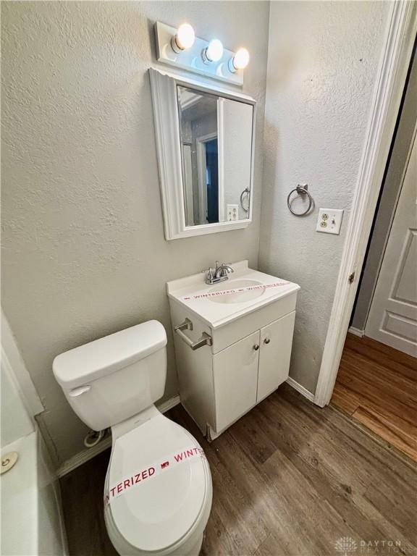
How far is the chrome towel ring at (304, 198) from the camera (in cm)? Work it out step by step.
Endpoints: (301, 184), (301, 217)
True span ≈ 18.0 cm
Span in pixels = 217 - 184 = 33 px
Focal length ≈ 230 px
Distance from the camera = focal length × true span / span in pixels = 230 × 18.0 / 33 = 125.5 cm
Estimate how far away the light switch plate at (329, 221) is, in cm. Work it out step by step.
Endpoints: (332, 209), (328, 234)
True span ≈ 12.7 cm
Span in pixels = √((332 - 328)² + (234 - 209)²) = 25 px
Distance from the camera = focal length × true span / span in pixels = 230 × 12.7 / 25 = 116.8 cm
